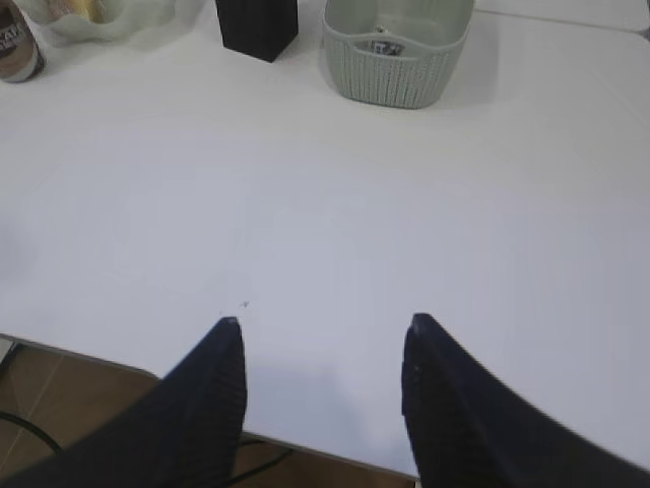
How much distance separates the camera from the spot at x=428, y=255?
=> 17.7 in
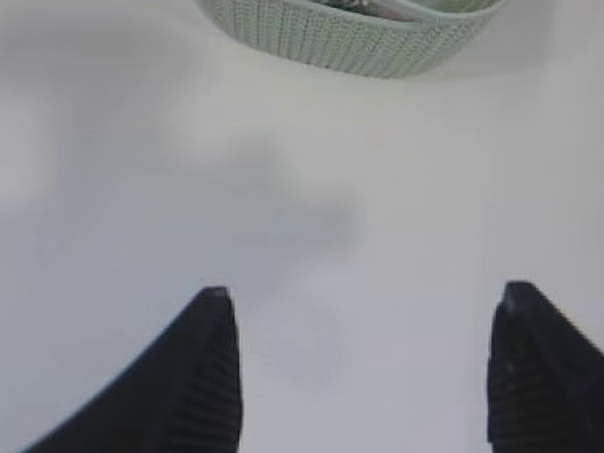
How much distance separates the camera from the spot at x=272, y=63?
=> 15.4 in
